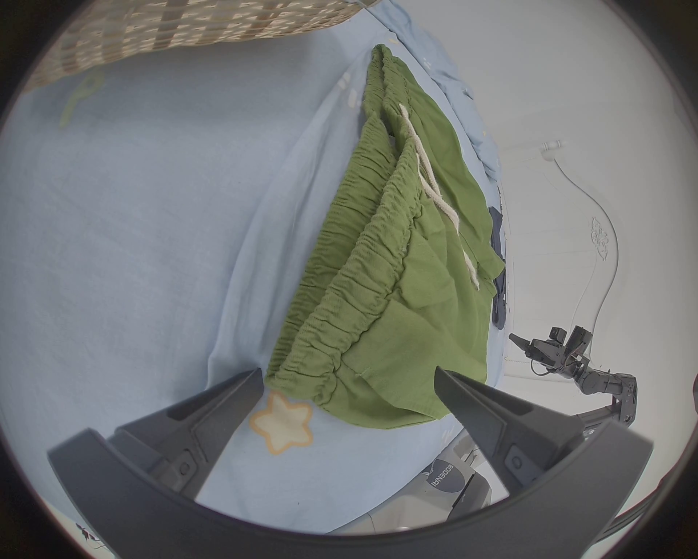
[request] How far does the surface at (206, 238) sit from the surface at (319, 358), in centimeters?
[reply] 7.0cm
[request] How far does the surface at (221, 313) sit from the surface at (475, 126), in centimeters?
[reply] 88.0cm
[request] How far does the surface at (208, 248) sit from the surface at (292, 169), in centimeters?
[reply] 5.9cm
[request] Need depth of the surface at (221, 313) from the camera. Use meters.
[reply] 0.067m
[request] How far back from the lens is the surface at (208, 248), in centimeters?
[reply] 6.5cm
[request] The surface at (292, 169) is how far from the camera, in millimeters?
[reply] 90mm
